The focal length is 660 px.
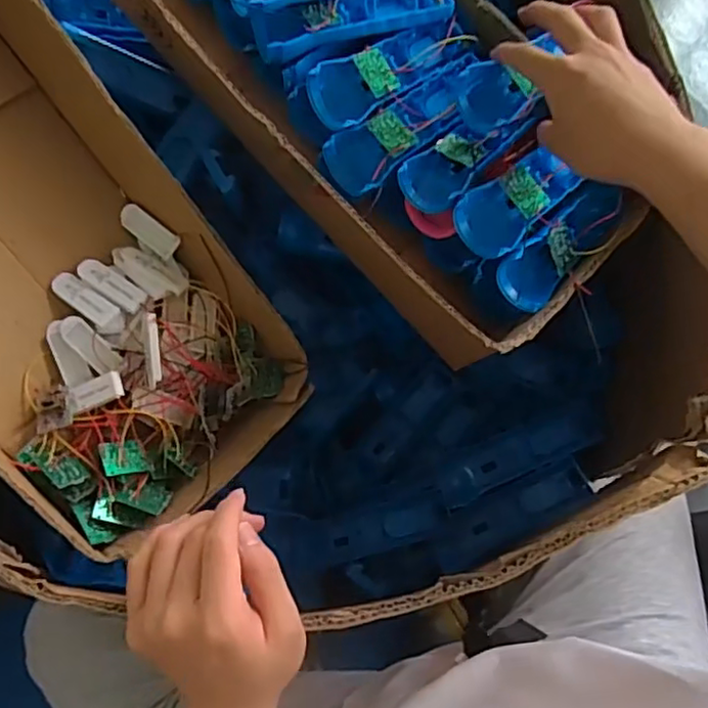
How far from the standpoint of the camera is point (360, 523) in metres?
0.636

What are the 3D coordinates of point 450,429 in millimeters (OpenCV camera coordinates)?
(100, 78, 683)

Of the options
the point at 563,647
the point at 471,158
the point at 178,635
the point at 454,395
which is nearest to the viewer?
the point at 178,635

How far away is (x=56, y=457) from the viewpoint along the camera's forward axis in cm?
48.9

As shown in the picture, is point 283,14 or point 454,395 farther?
point 454,395

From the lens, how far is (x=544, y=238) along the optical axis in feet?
1.633

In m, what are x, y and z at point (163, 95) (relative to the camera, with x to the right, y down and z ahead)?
(-0.168, -0.228, 0.581)

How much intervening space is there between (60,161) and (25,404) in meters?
0.200

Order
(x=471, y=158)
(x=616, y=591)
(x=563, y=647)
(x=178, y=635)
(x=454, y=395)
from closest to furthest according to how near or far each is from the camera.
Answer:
(x=178, y=635)
(x=563, y=647)
(x=471, y=158)
(x=616, y=591)
(x=454, y=395)

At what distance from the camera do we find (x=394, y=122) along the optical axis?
522 mm

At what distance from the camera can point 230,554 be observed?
0.352m

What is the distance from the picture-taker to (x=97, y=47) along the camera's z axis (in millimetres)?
562

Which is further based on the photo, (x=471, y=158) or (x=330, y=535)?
(x=330, y=535)

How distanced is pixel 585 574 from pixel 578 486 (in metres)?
0.083

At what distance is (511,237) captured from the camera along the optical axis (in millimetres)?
504

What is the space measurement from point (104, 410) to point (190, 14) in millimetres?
314

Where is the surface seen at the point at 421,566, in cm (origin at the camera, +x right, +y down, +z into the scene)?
(6.3, 20.0, 62.0)

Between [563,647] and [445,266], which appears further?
[445,266]

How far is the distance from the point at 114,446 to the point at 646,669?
38.5 centimetres

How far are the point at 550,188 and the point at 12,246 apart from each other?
419 millimetres

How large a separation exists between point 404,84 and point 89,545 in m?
0.430

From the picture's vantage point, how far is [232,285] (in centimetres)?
54.0

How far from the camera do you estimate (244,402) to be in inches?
21.26
